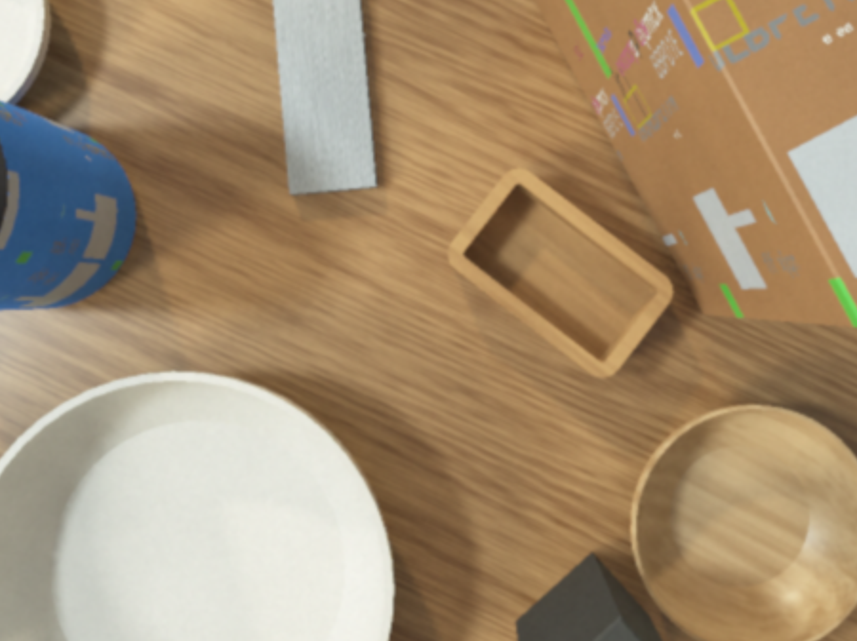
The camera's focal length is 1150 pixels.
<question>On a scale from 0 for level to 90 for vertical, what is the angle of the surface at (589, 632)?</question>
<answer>89°</answer>
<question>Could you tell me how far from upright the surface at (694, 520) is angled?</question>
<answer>90°</answer>
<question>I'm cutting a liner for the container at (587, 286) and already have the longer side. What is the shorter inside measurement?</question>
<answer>3 cm</answer>
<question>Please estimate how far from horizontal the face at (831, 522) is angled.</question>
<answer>37°</answer>
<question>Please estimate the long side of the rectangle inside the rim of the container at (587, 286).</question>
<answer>6 cm</answer>
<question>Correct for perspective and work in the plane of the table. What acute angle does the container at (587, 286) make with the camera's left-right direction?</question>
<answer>38°</answer>
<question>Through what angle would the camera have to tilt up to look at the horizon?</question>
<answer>87°</answer>
